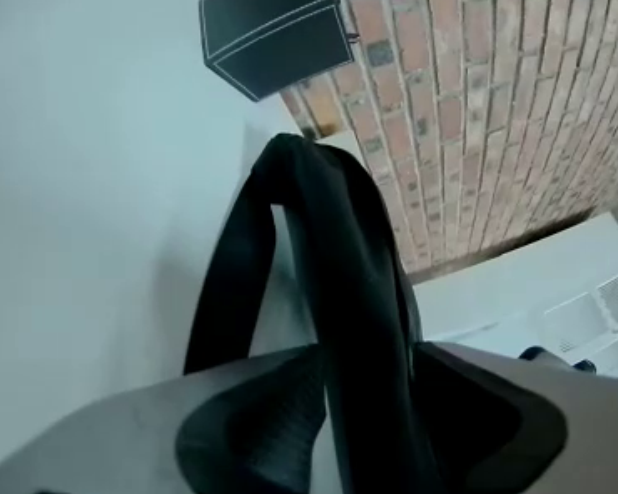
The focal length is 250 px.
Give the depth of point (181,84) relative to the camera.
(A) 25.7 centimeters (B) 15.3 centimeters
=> B
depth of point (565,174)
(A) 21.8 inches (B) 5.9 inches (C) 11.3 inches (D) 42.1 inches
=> A
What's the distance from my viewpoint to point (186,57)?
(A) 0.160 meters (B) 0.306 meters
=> A
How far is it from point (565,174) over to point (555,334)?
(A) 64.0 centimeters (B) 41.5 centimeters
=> A
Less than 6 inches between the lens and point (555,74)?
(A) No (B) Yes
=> A
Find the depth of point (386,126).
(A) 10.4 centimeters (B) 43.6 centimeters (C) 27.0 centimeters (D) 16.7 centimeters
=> B
